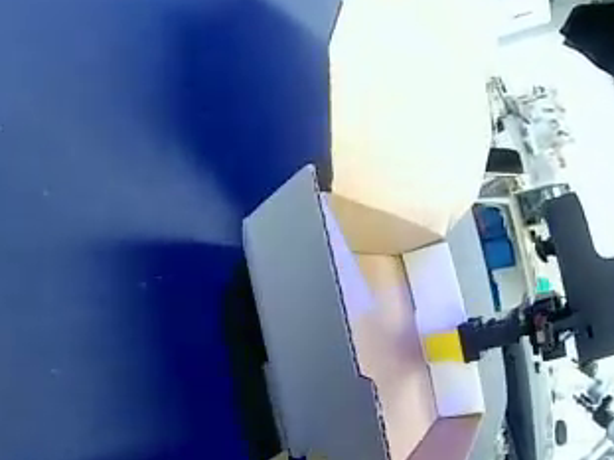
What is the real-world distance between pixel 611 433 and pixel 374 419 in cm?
155.9

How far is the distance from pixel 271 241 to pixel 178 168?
1.74 inches

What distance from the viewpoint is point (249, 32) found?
0.728 feet

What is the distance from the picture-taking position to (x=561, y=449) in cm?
327.3

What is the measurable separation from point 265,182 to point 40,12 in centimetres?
12.2

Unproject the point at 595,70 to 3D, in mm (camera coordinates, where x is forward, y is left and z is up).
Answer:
(3920, -3433, 2118)

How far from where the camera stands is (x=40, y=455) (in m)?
0.074

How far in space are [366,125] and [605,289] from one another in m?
0.198

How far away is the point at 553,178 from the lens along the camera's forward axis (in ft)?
13.593

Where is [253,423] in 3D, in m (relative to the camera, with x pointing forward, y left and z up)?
(0.137, 0.019, -0.069)

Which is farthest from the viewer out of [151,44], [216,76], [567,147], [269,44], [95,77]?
[567,147]

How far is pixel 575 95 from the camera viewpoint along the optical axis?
13.305 ft

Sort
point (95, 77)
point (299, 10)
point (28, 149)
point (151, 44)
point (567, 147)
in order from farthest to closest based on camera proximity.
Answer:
point (567, 147)
point (299, 10)
point (151, 44)
point (95, 77)
point (28, 149)

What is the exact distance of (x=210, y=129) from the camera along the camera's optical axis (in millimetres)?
167

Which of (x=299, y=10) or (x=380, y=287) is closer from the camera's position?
(x=380, y=287)

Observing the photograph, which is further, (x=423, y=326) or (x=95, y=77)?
(x=423, y=326)

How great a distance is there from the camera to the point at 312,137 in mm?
246

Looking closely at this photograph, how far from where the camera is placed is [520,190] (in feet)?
13.207

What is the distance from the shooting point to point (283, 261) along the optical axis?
0.443 feet

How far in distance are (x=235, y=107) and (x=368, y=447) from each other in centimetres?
15.3

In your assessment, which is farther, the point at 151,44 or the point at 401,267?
the point at 401,267

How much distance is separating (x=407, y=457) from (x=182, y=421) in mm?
175

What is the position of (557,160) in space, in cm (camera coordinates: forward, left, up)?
(413.3, -284.0, 90.6)
